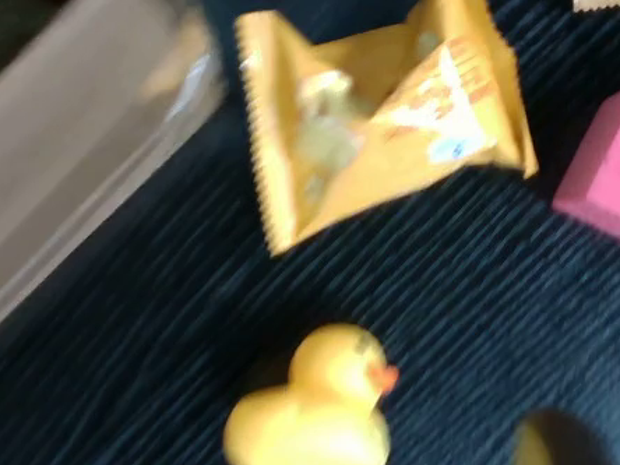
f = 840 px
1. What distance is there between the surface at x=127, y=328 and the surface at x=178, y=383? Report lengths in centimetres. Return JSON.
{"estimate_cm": 1.8}
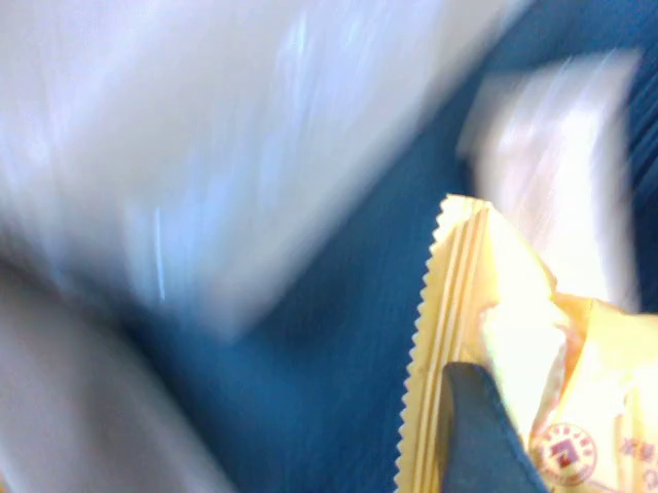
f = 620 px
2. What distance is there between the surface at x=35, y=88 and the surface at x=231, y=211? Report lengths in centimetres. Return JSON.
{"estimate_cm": 9.5}
